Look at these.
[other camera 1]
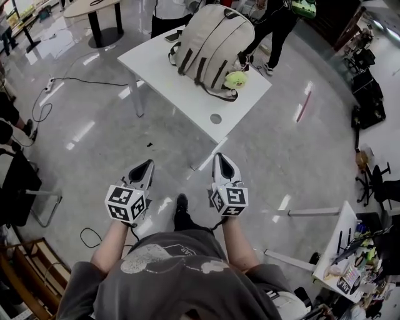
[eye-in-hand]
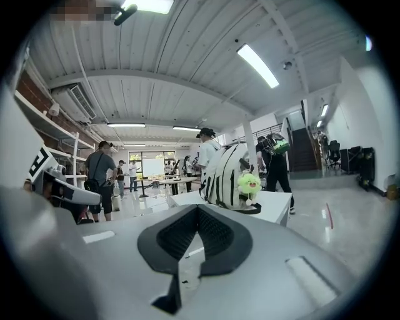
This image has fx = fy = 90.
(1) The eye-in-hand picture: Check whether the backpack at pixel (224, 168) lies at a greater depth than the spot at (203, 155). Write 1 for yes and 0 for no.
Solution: 0
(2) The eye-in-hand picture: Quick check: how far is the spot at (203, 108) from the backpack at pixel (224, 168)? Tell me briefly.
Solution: It comes to 9.4 feet.
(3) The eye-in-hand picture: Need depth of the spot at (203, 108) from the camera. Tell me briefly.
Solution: Estimated at 9.4 feet.
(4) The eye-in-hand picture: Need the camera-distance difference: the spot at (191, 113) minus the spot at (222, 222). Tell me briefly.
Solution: 9.8 feet.
